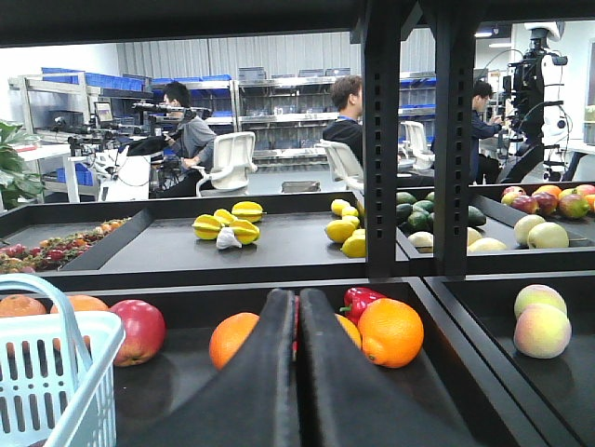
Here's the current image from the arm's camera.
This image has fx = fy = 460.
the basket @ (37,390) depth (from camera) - 21.0 inches.
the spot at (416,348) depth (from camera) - 25.7 inches.
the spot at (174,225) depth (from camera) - 60.6 inches.
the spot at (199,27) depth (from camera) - 41.7 inches.
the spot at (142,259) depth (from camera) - 47.9 inches.
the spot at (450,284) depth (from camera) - 31.5 inches.
